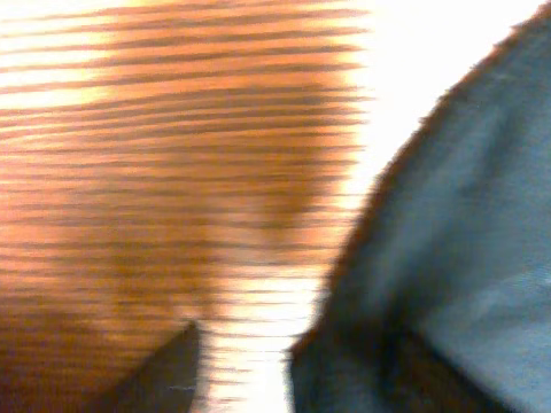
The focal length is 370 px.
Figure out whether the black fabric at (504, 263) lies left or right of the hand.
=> right
